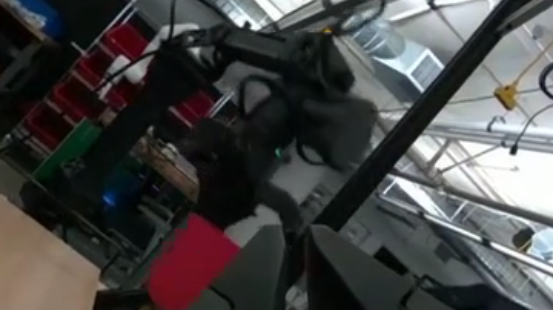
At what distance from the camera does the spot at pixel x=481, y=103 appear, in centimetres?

376.1 cm

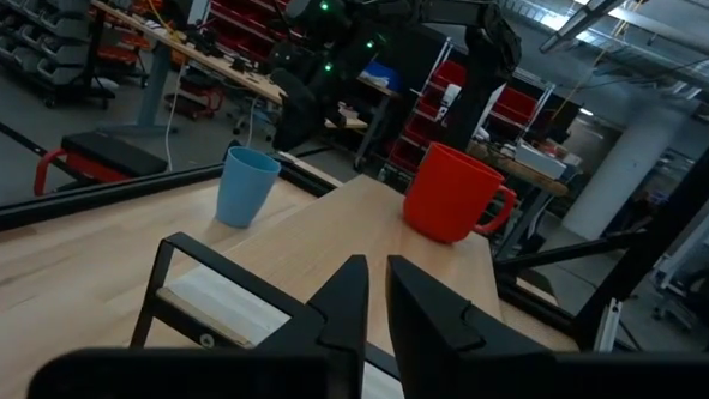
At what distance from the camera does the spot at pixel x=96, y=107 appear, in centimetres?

299.6 cm

